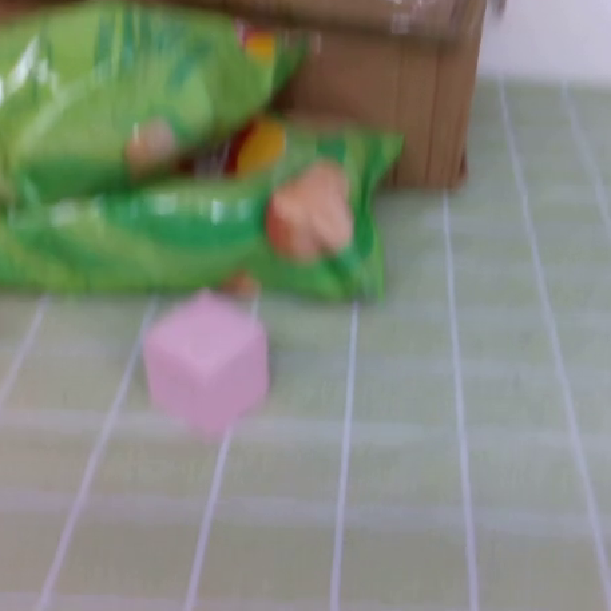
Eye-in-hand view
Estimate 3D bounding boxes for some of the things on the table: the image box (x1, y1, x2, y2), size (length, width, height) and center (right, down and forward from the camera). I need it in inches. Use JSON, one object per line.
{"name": "pink cube", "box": [143, 291, 269, 437], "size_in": [1.5, 1.4, 1.4], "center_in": [-1.5, 1.0, 13.3]}

